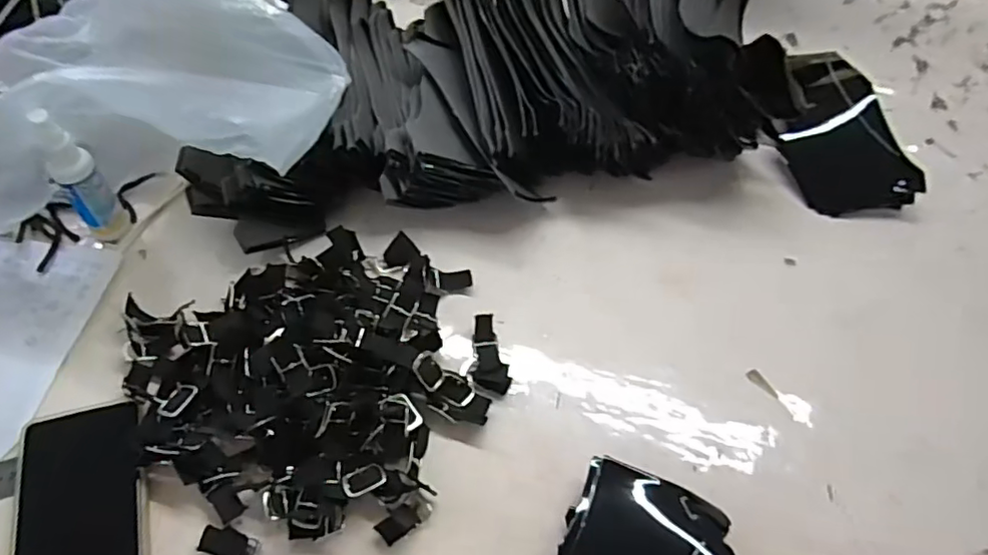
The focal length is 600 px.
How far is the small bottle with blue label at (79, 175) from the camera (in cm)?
45.3
